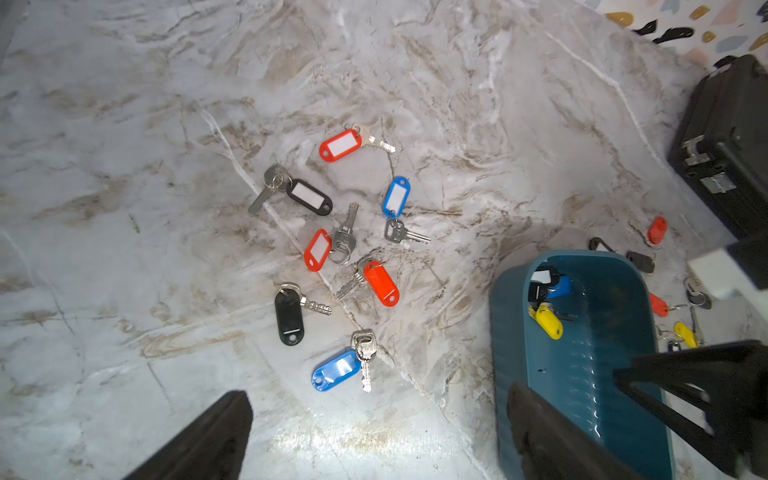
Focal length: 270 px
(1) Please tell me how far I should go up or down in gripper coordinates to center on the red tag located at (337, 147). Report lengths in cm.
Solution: 5.0 centimeters up.
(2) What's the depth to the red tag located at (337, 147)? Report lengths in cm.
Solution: 28.4 centimeters.
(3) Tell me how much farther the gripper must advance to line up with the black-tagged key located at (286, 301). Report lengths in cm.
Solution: 14.0 centimeters.
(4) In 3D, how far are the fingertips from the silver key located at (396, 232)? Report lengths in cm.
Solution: 20.6 centimeters.
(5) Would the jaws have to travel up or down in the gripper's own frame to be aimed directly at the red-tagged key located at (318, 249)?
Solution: Down.
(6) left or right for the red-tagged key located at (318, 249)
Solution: Left.
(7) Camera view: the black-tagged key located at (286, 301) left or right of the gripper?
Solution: Left.
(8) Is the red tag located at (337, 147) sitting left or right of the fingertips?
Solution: Left.
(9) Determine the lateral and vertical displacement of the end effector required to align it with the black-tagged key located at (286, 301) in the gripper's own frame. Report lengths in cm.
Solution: 8.6 centimeters to the left / 6.4 centimeters down.
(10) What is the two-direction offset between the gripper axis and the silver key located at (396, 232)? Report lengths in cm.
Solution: 1.7 centimeters to the right / 2.8 centimeters down.
